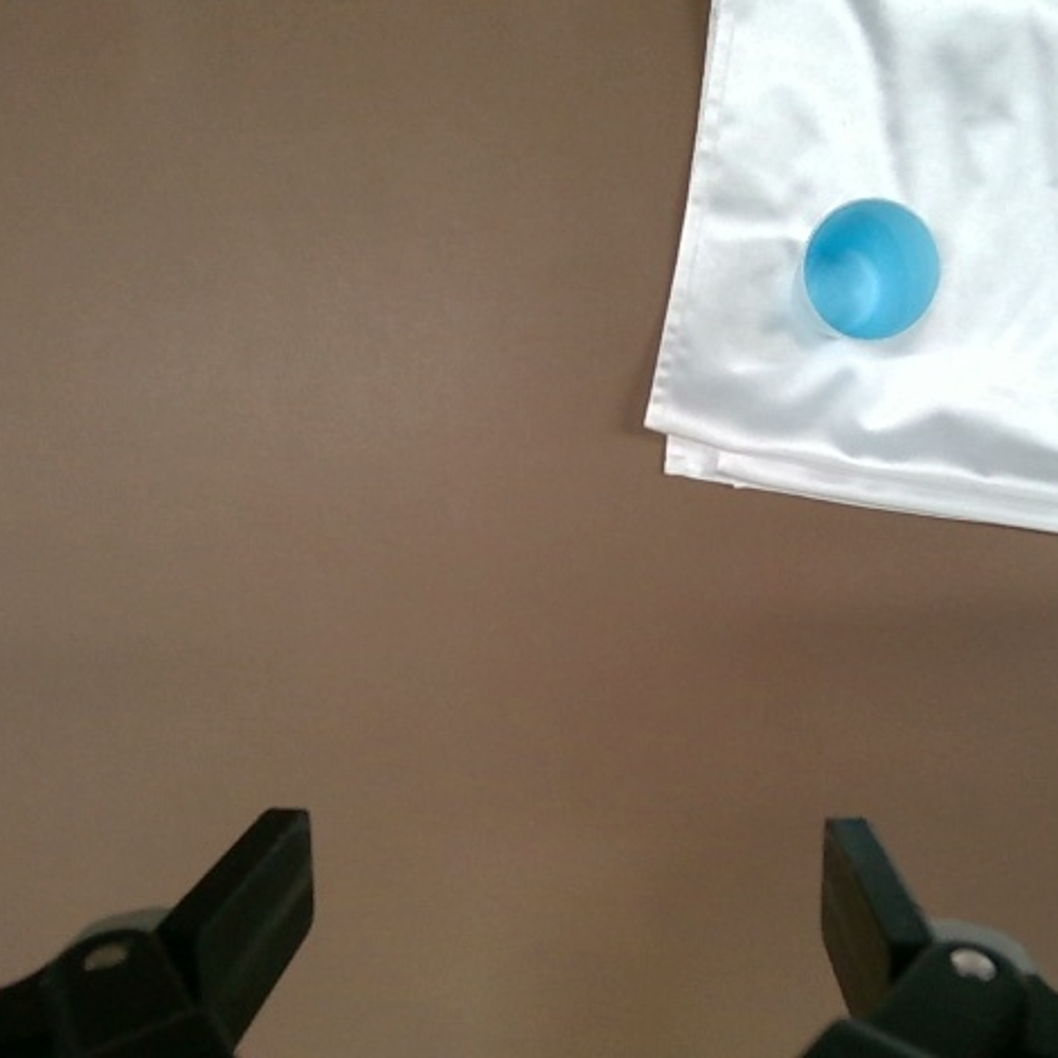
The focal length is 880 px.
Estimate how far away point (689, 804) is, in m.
0.596
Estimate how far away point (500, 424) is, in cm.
56.6
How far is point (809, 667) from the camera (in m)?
0.583
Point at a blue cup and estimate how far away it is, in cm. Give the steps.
Location: (870, 264)
Endpoints: (839, 207), (901, 330)
Apparent size = √((901 − 839)² + (330 − 207)²) = 138 px
Real size ≈ 7.4 cm
Depth = focal length × real size / apparent size = 880 × 7.4 / 138 = 47.2 cm
